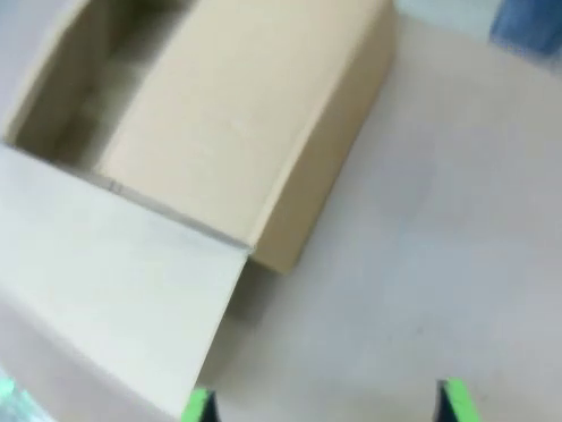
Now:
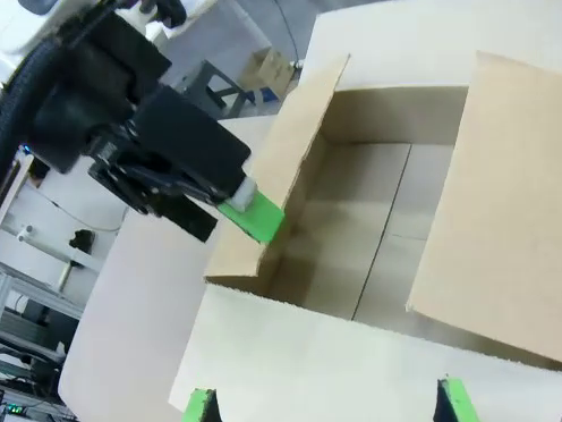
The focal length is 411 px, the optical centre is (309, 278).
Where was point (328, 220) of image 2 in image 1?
[118, 81]
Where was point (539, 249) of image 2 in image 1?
[233, 123]
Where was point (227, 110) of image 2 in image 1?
out of view
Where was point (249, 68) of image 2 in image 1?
out of view
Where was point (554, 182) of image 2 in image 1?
[274, 58]
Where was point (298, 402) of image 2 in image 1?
[36, 252]
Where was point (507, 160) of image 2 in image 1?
[230, 33]
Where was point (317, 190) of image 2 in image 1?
[120, 49]
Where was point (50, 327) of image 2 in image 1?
out of view
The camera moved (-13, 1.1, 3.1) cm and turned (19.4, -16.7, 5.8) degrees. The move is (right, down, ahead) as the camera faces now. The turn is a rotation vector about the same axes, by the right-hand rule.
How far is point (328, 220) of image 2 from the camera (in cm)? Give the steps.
Match in image 1: (118, 81)
Lens distortion: too large to triangulate
Estimated depth ~ 49.5 cm
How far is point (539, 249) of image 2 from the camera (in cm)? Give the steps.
Match in image 1: (233, 123)
Lens distortion: too large to triangulate
Estimated depth ~ 24.3 cm
